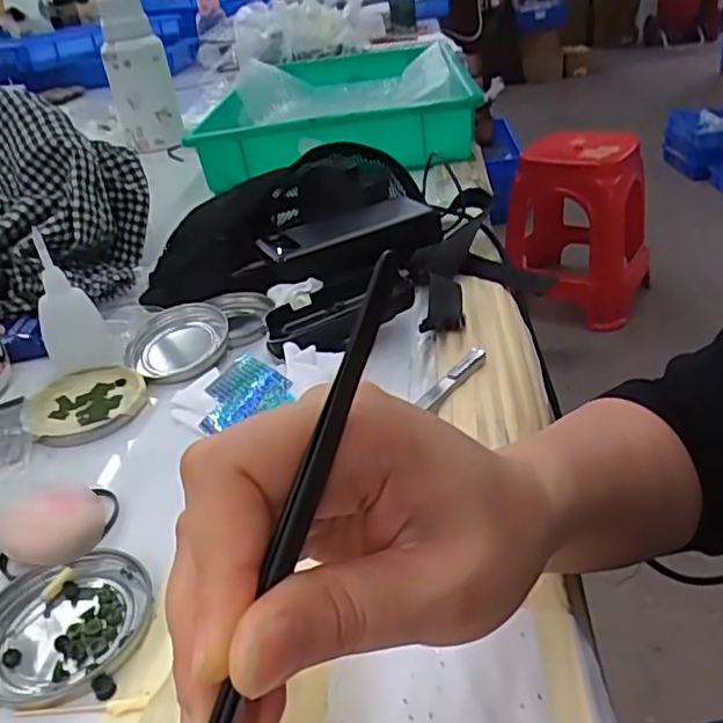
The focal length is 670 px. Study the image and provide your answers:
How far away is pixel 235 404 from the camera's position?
0.424 m

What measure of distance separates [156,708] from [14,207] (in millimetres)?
485

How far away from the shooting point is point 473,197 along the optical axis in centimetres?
66.2

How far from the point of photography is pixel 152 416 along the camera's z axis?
447 millimetres

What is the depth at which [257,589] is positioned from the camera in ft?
0.450

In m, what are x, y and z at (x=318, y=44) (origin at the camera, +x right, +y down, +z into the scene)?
(-0.105, -0.769, 1.638)

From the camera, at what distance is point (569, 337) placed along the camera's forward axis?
190.8cm

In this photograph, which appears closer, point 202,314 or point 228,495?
point 228,495

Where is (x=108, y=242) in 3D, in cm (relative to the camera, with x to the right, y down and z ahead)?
(-24.1, -11.3, 64.3)

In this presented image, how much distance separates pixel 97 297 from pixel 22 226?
0.273 ft

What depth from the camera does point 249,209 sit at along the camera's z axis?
2.035ft

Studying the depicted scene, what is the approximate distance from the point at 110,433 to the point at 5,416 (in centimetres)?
7.8

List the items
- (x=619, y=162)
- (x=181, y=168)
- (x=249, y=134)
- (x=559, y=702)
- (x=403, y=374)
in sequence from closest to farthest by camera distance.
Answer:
1. (x=559, y=702)
2. (x=403, y=374)
3. (x=249, y=134)
4. (x=181, y=168)
5. (x=619, y=162)

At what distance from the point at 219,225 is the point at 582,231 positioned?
1.904 metres

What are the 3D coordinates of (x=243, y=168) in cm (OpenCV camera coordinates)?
(-15.1, -24.8, 86.8)

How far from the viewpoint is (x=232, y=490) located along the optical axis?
0.138m

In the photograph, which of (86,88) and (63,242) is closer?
(63,242)

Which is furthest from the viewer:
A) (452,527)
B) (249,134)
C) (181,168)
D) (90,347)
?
(181,168)

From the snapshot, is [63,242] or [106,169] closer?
[63,242]

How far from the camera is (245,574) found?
13.6 centimetres

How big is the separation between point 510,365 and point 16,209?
1.418 feet

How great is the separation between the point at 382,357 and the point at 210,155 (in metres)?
0.470

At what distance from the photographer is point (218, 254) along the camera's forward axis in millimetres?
592
